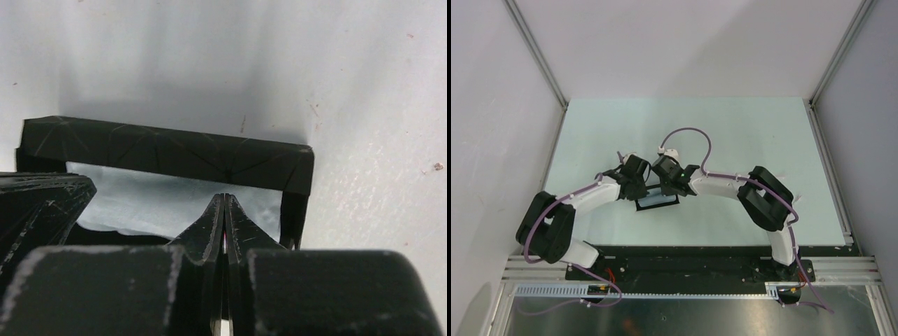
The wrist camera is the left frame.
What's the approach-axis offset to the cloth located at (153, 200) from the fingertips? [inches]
0.4 inches
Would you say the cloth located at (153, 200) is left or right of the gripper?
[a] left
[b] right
a
